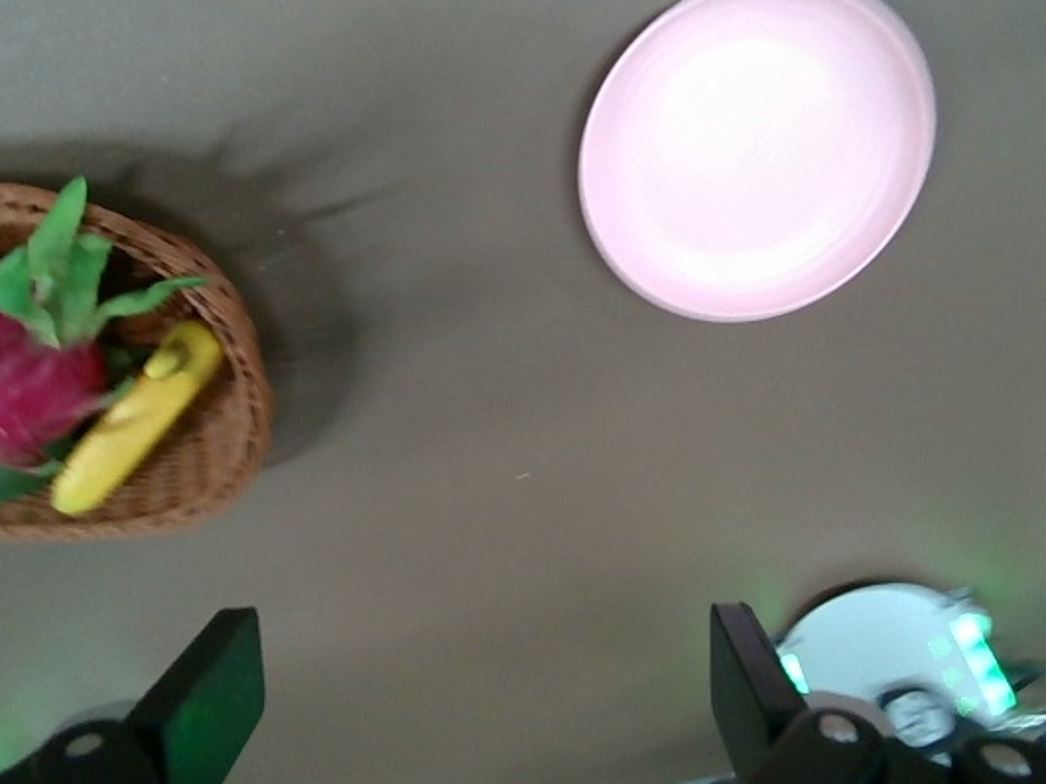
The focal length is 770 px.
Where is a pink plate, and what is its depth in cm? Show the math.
Location: (757, 148)
Endpoints: (624, 279), (891, 12)
Size in the image = sqrt((891 - 624)**2 + (279 - 12)**2) = 378 px
Actual size ~ 20.3 cm
Depth = focal length * actual size / size in the image = 770 * 20.3 / 378 = 41.4 cm
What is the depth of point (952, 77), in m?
0.430
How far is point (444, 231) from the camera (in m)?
0.474
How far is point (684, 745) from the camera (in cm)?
73.6
